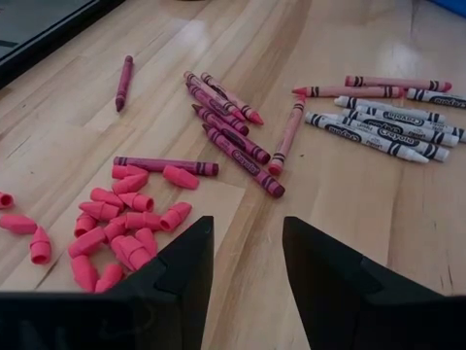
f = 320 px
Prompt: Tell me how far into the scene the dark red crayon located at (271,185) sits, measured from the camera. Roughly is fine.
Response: Around 209 mm

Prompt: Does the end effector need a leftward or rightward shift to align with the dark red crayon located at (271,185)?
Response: Right

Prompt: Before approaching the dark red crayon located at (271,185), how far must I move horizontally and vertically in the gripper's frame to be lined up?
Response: Right by 22 mm, down by 21 mm

